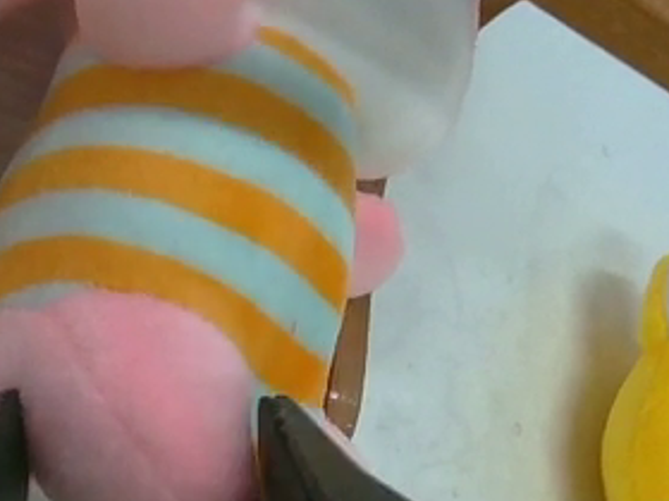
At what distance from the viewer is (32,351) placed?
5.11 inches

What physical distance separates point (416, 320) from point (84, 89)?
181 millimetres

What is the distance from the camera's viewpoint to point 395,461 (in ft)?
0.968

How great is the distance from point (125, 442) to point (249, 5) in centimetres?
7.3

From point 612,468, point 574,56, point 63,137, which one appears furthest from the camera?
point 574,56

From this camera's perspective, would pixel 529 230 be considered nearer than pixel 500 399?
No

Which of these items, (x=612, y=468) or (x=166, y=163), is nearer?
(x=166, y=163)

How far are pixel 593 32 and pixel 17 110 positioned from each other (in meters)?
0.154

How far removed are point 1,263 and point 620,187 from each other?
12.50 inches

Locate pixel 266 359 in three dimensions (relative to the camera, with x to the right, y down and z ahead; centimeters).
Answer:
(-1.1, 1.7, 14.4)

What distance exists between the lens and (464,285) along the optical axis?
0.333 metres

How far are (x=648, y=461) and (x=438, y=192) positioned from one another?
110 mm

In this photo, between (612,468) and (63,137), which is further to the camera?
(612,468)

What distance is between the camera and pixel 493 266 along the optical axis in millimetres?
345

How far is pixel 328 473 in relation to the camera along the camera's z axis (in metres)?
0.106

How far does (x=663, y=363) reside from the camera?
33.1 centimetres

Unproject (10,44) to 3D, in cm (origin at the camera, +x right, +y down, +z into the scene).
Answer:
(-8.2, -5.3, 23.2)

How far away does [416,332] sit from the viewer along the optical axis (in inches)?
12.32

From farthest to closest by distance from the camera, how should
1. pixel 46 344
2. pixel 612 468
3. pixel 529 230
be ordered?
pixel 529 230 → pixel 612 468 → pixel 46 344

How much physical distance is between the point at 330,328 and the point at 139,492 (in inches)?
1.96

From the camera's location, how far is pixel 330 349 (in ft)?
0.539

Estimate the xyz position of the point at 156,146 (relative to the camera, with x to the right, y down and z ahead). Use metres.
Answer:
(-0.028, -0.016, 0.147)

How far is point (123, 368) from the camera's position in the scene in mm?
128
